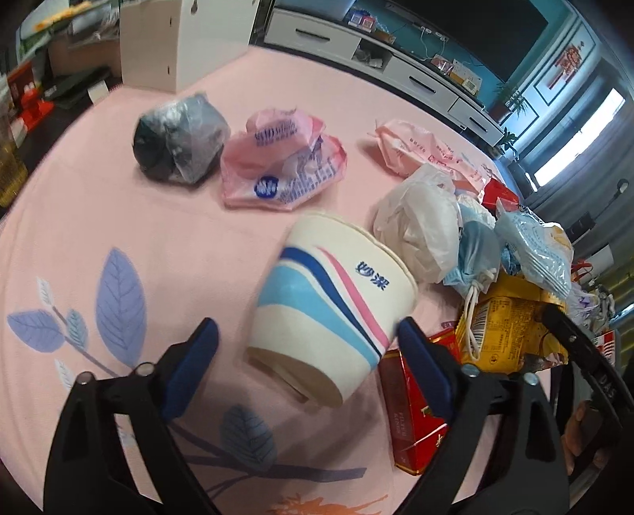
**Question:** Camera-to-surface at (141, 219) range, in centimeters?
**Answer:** Around 12.9 cm.

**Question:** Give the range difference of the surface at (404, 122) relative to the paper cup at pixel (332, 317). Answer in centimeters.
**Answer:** Close to 10.7 cm.

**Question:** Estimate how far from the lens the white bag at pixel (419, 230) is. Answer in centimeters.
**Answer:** Maybe 13.6 cm.

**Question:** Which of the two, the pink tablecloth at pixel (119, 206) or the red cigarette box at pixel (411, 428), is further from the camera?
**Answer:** The pink tablecloth.

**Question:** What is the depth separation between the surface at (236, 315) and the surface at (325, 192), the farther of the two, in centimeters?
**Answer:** It's 6.1 cm farther away.

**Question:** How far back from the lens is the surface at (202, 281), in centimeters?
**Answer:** I'd estimate 12.7 cm.

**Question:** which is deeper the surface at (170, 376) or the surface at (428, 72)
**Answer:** Farther: the surface at (428, 72)

